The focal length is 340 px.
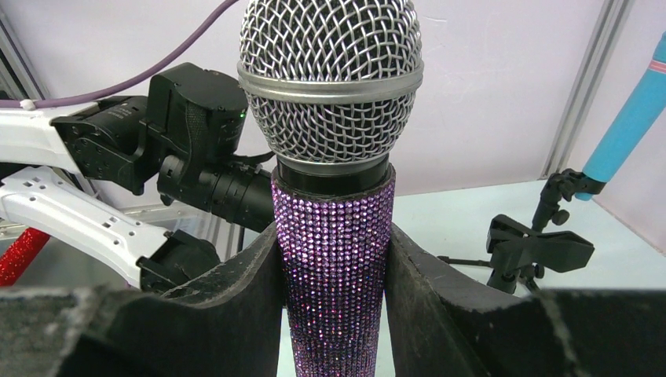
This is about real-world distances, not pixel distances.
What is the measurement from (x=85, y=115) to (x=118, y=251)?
0.542 ft

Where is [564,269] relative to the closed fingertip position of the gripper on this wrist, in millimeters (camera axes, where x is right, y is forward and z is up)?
(195, 135, -50)

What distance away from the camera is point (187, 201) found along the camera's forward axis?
297 mm

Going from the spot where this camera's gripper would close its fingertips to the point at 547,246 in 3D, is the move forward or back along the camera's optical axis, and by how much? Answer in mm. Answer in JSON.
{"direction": "forward", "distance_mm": 131}

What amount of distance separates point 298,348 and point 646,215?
74.5cm

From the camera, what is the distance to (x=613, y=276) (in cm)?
52.9

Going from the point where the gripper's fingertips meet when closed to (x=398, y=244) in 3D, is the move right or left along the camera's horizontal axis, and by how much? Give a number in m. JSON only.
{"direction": "right", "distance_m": 0.021}

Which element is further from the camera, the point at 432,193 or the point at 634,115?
the point at 432,193

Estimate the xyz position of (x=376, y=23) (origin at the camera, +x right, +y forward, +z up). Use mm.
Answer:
(9, 73, 36)

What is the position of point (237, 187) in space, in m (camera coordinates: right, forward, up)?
(-0.084, 0.289, 0.002)

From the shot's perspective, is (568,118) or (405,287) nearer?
(405,287)

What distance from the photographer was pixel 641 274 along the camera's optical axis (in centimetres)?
52.9

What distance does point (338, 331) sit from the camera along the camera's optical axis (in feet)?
0.395

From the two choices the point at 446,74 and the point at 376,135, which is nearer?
the point at 376,135

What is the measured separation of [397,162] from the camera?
74.8 cm

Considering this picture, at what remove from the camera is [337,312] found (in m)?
0.116

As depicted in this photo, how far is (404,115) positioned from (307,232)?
0.043m

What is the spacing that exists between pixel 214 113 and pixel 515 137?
28.09 inches

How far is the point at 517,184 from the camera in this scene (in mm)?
741

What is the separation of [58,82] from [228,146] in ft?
1.659

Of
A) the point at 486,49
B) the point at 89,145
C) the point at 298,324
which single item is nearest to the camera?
the point at 298,324

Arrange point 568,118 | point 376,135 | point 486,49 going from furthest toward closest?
point 568,118
point 486,49
point 376,135

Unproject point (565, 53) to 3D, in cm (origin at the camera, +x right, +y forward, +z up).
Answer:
(44.9, 65.5, 26.9)

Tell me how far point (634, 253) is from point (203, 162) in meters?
0.693

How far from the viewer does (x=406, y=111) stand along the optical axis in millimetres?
87

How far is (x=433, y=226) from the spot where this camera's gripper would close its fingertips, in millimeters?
526

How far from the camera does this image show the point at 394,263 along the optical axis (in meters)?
0.113
